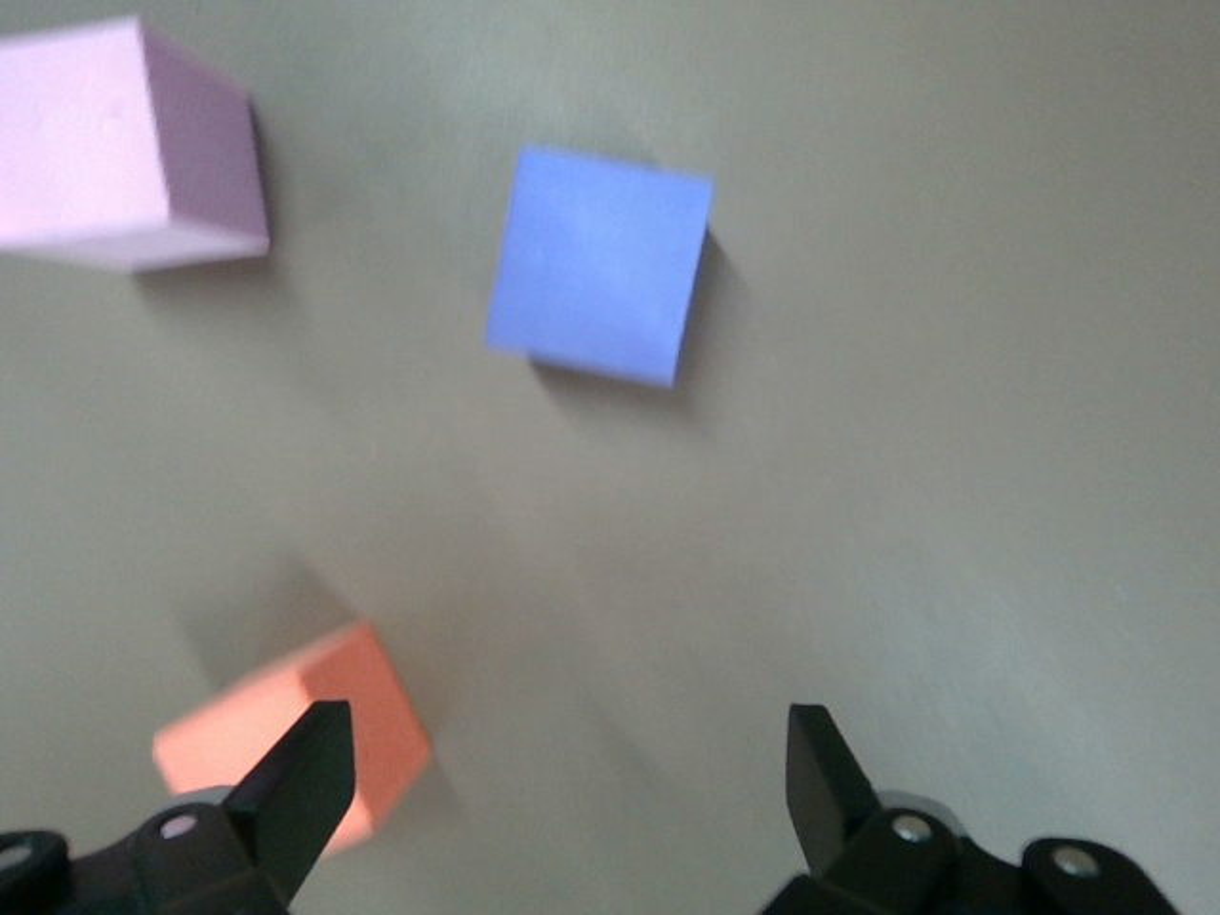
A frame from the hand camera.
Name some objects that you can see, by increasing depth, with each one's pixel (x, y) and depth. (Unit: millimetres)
- blue cube: [599, 260]; 224 mm
- pink block: [122, 151]; 232 mm
- orange block: [220, 742]; 254 mm

